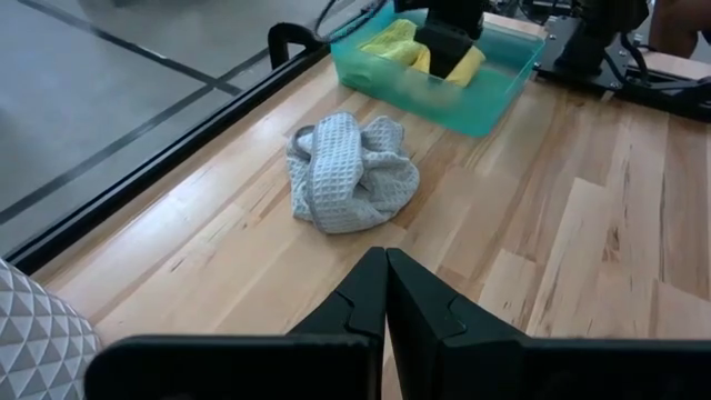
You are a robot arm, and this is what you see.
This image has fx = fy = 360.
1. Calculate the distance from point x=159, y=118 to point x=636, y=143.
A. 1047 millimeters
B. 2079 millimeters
B
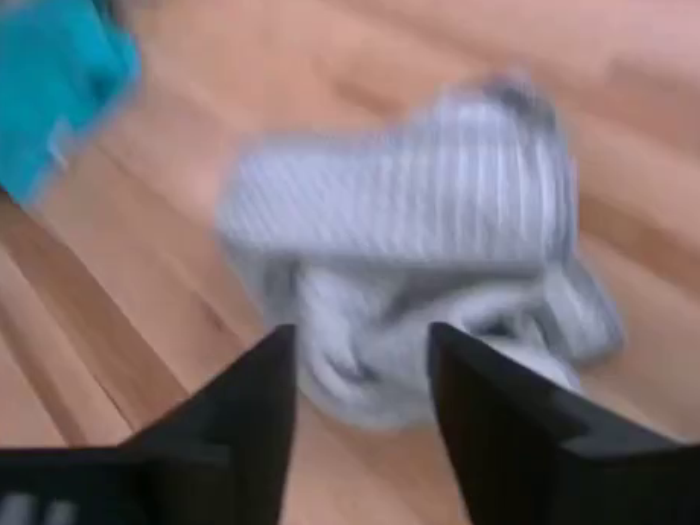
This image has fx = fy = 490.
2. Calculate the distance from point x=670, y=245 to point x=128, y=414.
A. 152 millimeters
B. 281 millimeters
B
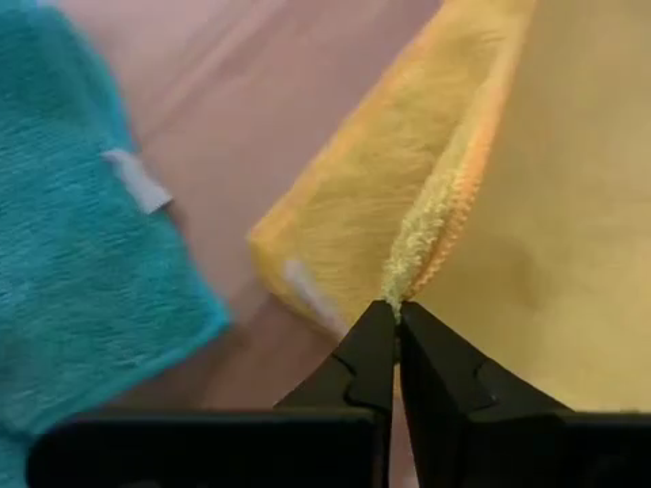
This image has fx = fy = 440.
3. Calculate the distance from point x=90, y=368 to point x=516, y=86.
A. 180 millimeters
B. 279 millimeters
A
